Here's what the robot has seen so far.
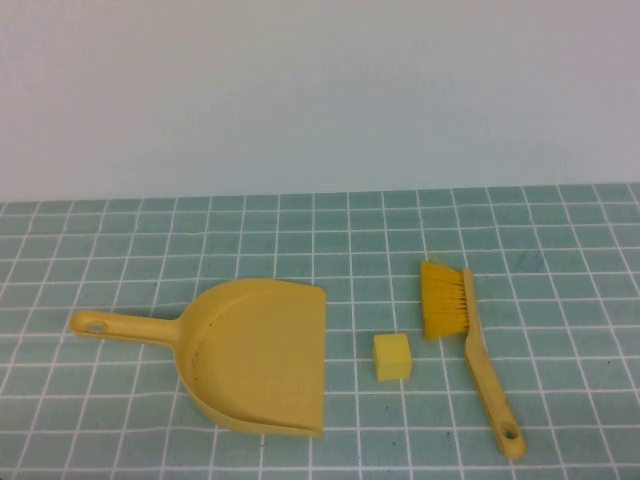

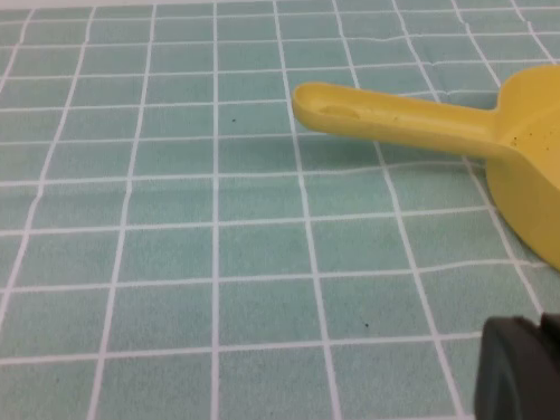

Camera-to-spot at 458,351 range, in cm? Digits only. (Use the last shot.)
30.9
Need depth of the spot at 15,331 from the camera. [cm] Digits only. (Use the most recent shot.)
31.8
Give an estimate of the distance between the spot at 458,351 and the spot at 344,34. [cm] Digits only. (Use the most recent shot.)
31.8
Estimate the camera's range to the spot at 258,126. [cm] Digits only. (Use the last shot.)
44.7
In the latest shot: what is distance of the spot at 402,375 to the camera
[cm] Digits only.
29.9
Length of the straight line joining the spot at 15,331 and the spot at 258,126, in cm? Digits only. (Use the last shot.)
20.3
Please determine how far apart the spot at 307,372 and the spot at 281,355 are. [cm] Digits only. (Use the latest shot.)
1.5
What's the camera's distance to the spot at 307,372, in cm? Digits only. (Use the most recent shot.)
30.1
